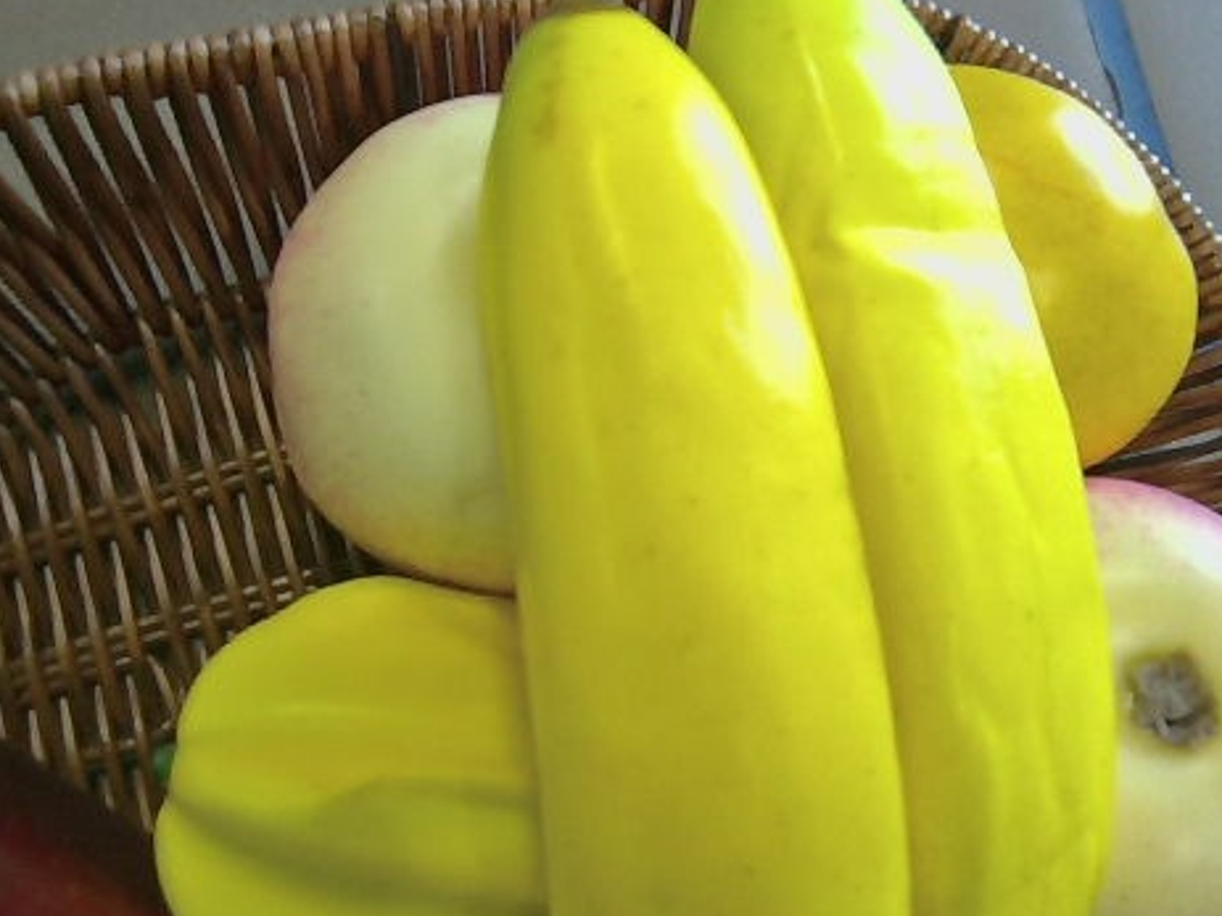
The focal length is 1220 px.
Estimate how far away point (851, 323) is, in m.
0.150
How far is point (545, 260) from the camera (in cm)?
14.0
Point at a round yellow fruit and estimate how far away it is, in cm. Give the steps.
Location: (1104, 257)
Endpoints: (1043, 83), (1154, 414)
Apparent span = √((1154 − 1043)² + (414 − 83)²) = 349 px
Physical span ≈ 5.8 cm
Depth = focal length × physical span ÷ apparent span = 1220 × 5.8 ÷ 349 = 20.3 cm
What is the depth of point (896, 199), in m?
0.156
